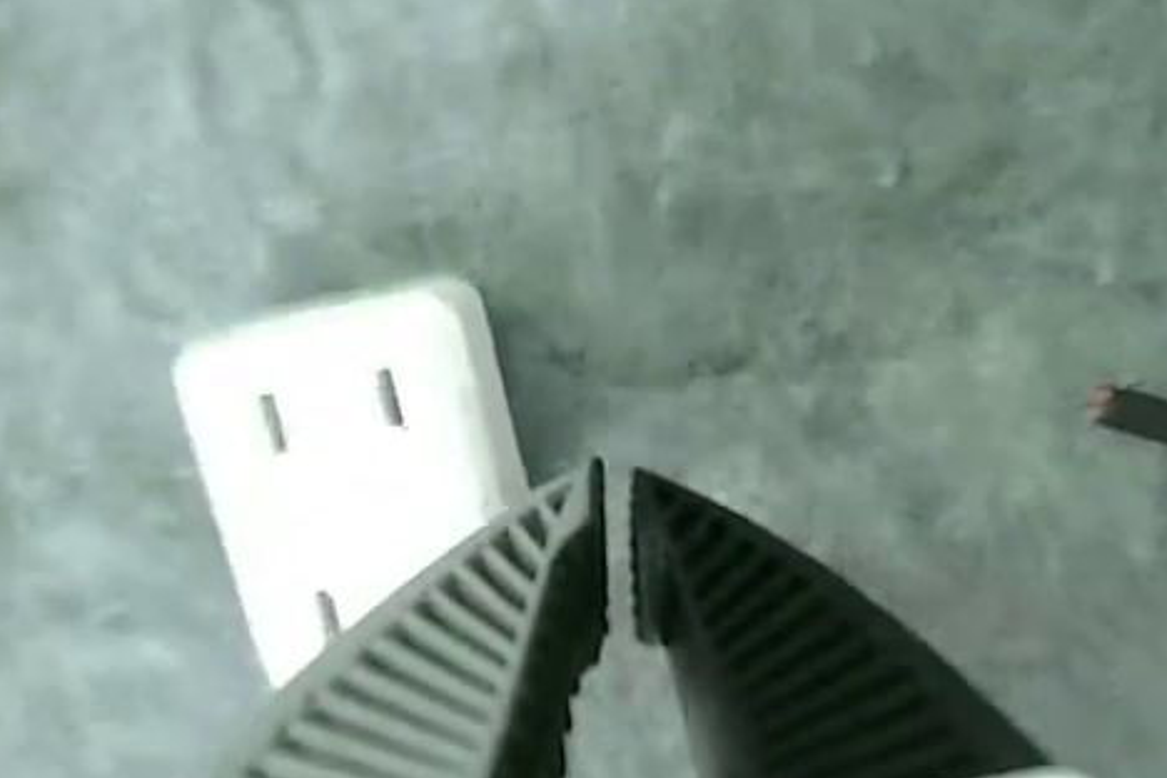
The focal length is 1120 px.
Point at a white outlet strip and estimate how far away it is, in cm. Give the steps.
Pixel: (347, 425)
Edges: (214, 518), (512, 426)
Size in the image = √((512 − 214)² + (518 − 426)²) = 312 px
Real size ≈ 3.6 cm
Depth = focal length × real size ÷ size in the image = 1120 × 3.6 ÷ 312 = 12.9 cm
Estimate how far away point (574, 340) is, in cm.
13.5
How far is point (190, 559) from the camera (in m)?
0.139
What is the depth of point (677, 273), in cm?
13.4
